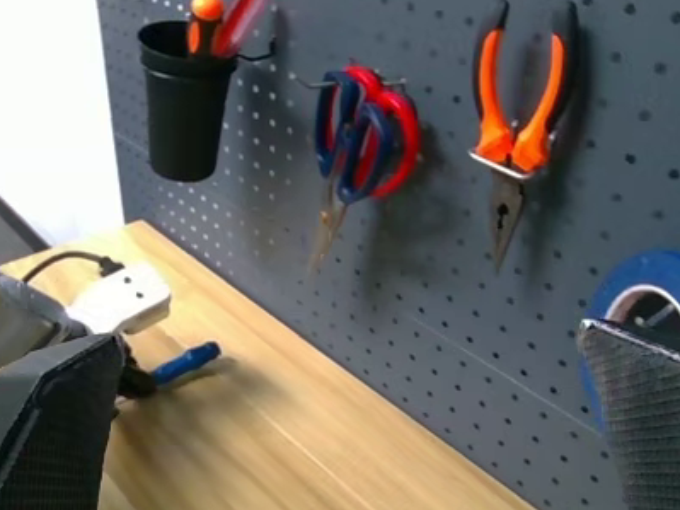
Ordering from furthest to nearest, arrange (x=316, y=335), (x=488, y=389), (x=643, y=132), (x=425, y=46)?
(x=316, y=335) → (x=488, y=389) → (x=425, y=46) → (x=643, y=132)

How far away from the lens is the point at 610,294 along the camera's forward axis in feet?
1.294

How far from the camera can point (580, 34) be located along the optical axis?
1.260 feet

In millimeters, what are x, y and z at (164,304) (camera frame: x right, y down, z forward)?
(-143, 40, 537)

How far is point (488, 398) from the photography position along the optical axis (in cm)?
53.7

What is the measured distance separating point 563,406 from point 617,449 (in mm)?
416

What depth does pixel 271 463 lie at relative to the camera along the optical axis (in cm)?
52.9

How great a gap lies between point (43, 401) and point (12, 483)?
0.42 inches

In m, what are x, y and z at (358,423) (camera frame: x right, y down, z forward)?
(0.016, 0.145, 0.572)

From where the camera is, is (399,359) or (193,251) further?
(193,251)

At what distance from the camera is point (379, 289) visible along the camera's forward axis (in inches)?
23.10

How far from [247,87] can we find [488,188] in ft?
0.857

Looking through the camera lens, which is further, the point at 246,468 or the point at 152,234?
the point at 152,234

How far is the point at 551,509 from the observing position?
0.530m

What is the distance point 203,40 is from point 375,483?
14.30 inches

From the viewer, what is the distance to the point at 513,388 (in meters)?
0.513

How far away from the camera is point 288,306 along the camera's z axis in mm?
699

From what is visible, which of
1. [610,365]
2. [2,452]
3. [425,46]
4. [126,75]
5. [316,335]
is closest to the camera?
[2,452]

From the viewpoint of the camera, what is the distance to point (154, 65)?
524 millimetres

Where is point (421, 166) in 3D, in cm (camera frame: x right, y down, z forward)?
(5.9, -6.3, 49.4)

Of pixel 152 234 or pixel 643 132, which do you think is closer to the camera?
pixel 643 132

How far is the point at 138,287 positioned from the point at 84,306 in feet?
0.149

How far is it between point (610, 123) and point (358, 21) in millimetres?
199
